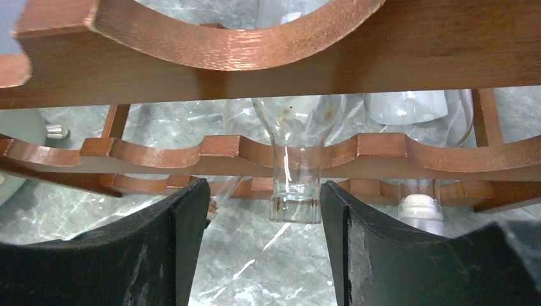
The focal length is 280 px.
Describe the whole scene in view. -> A brown wooden rack with curved, scalloped rails holds several clear, bottle-like items above a grey-green marbled surface. Two dark gripper fingers reach in from the bottom of the view, on either side of the end of a clear glass or plastic piece. A pale green rounded object is partly visible at the left edge.
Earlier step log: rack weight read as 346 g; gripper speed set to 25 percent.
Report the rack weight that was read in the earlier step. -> The rack weight was read as 346 g.
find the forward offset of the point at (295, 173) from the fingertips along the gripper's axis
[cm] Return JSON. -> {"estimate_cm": 0.9}
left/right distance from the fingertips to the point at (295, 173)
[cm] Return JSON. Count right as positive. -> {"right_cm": 1.7}
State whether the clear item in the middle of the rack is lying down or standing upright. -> Lying down
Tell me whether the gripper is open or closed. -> The gripper is open, with a gap between its two fingers.
